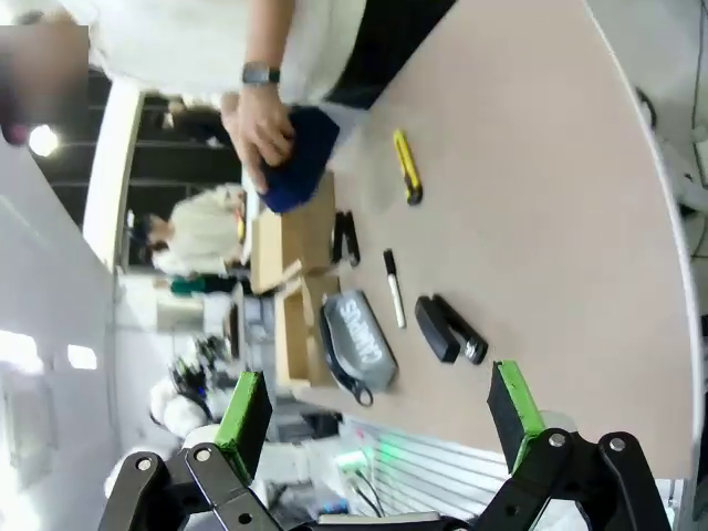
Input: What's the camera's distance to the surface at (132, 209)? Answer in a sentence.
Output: The camera sees the surface at (132, 209) at a depth of 5.490 metres.
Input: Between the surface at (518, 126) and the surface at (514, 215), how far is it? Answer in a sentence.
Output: Between the surface at (514, 215) and the surface at (518, 126), the distance is 0.098 metres.
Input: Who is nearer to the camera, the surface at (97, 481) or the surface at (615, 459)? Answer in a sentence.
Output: Comparing the surface at (97, 481) and the surface at (615, 459), the smaller distance from the camera belongs to the surface at (615, 459).
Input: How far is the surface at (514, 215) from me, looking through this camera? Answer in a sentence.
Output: The z-distance from the camera to the surface at (514, 215) is 0.405 metres.
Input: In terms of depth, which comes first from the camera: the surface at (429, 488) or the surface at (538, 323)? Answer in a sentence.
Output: Of the surface at (538, 323) and the surface at (429, 488), the one nearer the lens is the surface at (538, 323).
